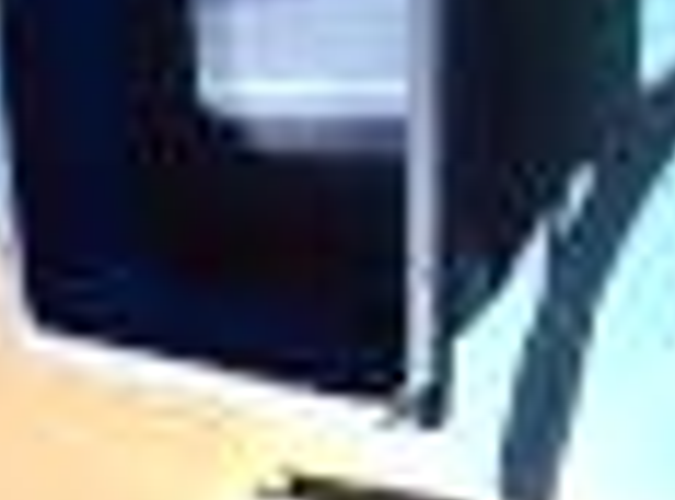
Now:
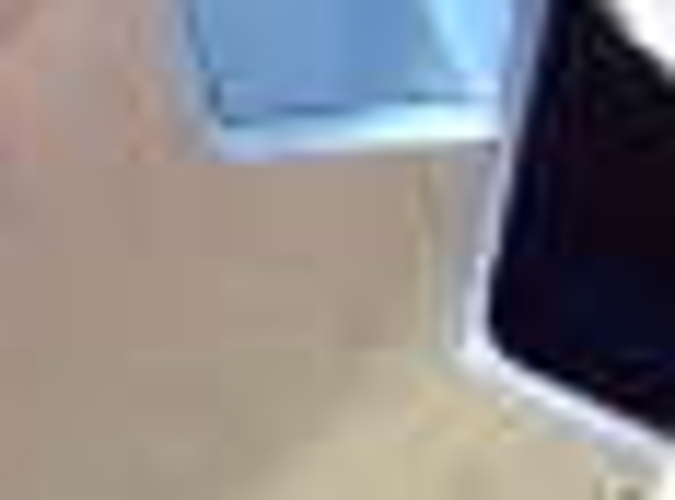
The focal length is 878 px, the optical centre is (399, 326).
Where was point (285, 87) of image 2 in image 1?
hidden
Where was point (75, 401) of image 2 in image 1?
out of view
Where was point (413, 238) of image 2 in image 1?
hidden
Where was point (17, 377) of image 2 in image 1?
out of view
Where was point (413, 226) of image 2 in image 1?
hidden
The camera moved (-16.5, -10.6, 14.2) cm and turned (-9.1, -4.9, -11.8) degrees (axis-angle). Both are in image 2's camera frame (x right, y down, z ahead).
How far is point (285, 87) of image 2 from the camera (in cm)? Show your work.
Match in image 1: hidden, so can't triangulate
Depth ≈ 82.7 cm
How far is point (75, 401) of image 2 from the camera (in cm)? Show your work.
Match in image 1: out of view, so can't triangulate
Depth ≈ 206.4 cm
